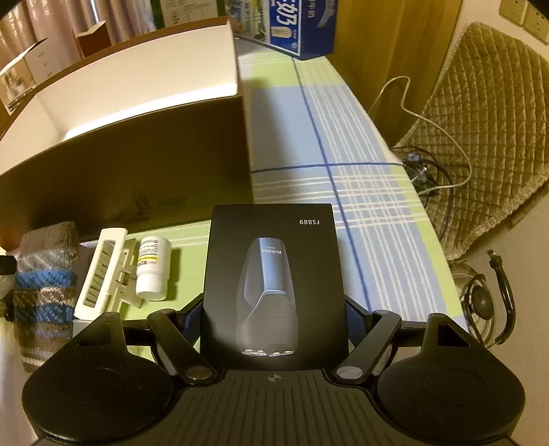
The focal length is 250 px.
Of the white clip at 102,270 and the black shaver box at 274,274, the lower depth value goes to the black shaver box.
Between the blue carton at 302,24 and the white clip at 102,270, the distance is 45 centimeters.
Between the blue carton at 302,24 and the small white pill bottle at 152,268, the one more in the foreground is the small white pill bottle.
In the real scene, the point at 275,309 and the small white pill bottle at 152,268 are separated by 11 centimeters, point to point.
